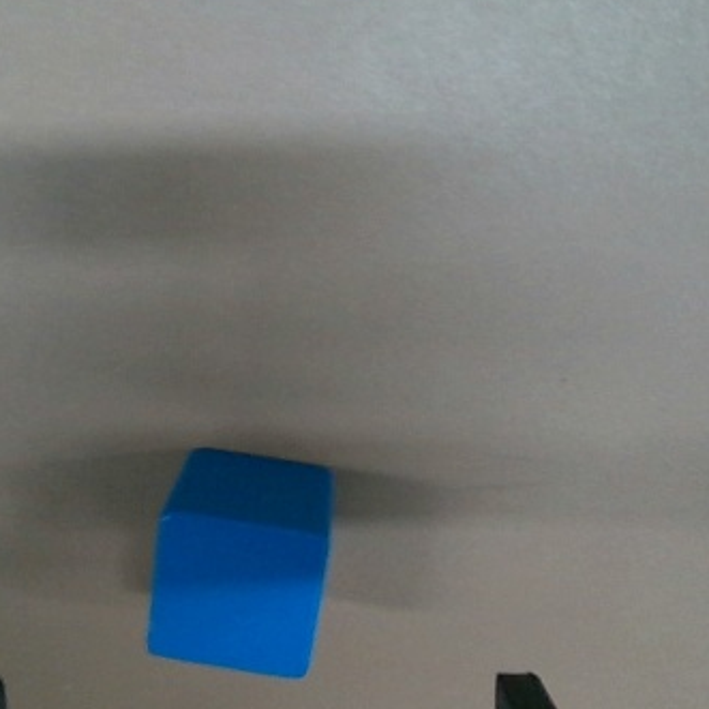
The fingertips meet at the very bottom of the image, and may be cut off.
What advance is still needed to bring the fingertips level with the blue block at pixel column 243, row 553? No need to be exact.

It's 3 in.

